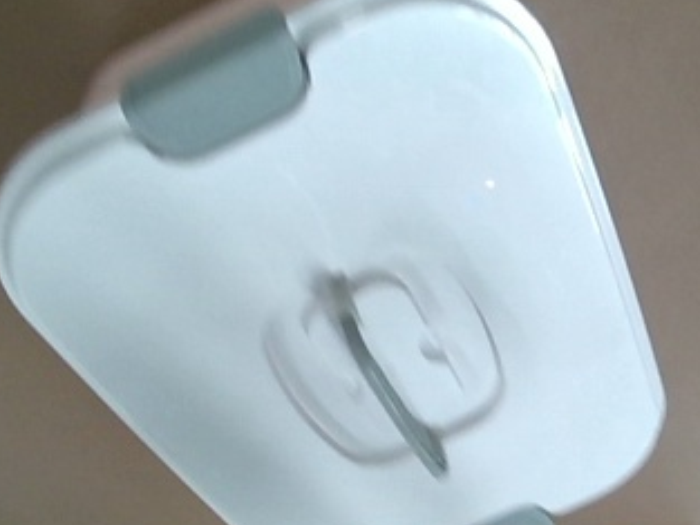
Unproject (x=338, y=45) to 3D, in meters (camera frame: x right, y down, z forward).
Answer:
(-0.003, -0.076, 0.311)

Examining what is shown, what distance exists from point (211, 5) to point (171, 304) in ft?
0.553

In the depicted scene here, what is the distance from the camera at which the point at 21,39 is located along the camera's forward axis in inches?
17.72

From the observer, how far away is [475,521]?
1.566 ft

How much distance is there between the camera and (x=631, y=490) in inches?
28.83

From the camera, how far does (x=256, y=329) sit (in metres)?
0.381

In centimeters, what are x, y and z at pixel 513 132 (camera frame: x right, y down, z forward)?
(6.5, -5.1, 34.2)

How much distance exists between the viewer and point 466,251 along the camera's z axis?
0.375 m

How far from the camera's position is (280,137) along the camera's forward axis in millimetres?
327

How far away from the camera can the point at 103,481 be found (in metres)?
0.626

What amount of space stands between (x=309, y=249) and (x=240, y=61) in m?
0.085

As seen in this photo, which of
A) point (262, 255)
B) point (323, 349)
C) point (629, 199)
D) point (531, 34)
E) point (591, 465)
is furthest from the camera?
point (629, 199)

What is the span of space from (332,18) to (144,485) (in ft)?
1.417

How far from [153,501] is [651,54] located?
461 millimetres

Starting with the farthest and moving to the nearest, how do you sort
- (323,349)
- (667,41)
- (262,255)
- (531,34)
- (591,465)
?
(667,41) > (591,465) > (323,349) > (262,255) > (531,34)

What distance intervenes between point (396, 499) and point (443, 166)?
20.0cm

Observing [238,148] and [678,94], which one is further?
[678,94]

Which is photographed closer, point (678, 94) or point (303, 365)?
point (303, 365)

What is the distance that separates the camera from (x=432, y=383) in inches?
16.36

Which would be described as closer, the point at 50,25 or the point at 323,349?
the point at 323,349

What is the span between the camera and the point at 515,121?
340 mm

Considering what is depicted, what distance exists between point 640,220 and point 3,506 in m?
0.485

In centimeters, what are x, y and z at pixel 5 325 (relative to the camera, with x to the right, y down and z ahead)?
(-20.6, 3.9, 54.2)
